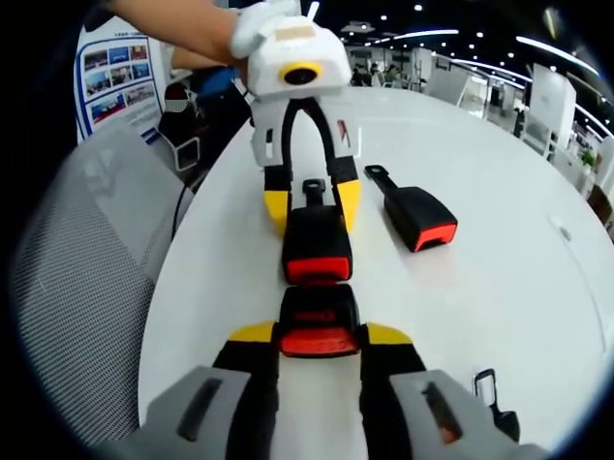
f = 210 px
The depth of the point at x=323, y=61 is 96 millimeters.
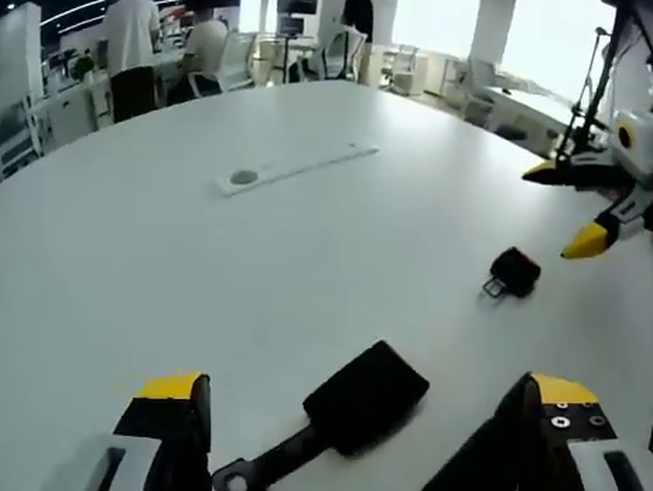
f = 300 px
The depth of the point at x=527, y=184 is 481 millimeters.
